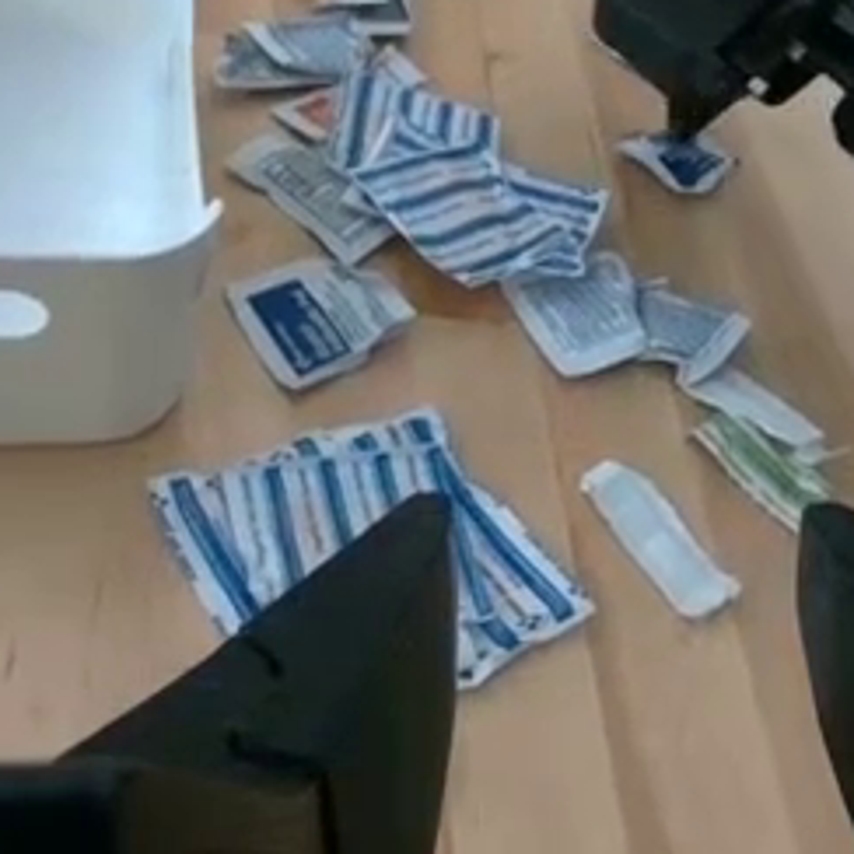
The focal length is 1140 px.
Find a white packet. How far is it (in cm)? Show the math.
Pixel: (642, 516)
Opposite edges: (595, 465), (715, 607)
Apparent size = √((715 - 595)² + (607 - 465)²) = 186 px
Physical size ≈ 5.5 cm
Depth = focal length · physical size / apparent size = 1140 · 5.5 / 186 = 33.7 cm
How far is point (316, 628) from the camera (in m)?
0.077
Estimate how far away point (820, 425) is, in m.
0.392
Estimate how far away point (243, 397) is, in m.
0.336
